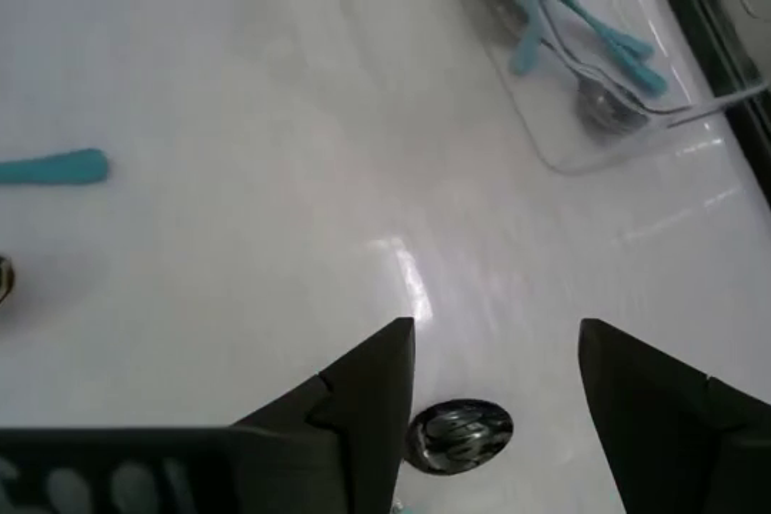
How far must I translate sideways so my jaws align with the teal handle at 80,166?
Left by 9.0 inches.
If the gripper moves 10 inches in the direction it points, is it still short of the teal handle at 80,166, or not? Write 1 for yes and 0 for no.
0
Is the teal handle at 80,166 higher or lower than the gripper's aim point in the wrist camera, and by what distance?
Up by 0.5 inches.
